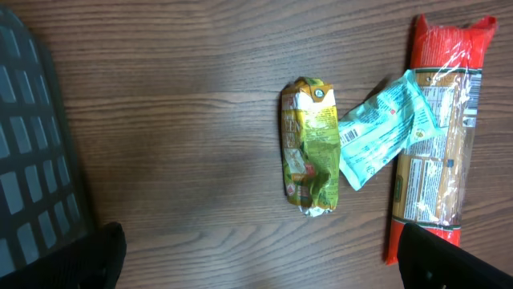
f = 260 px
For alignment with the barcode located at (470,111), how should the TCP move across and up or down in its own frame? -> 239 mm to the right, 20 mm down
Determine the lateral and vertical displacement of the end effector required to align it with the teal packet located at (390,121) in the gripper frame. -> 152 mm to the right, 34 mm down
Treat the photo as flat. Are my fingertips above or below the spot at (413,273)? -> above
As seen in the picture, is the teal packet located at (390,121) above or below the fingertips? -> above
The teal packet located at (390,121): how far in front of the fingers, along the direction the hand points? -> about 207 mm
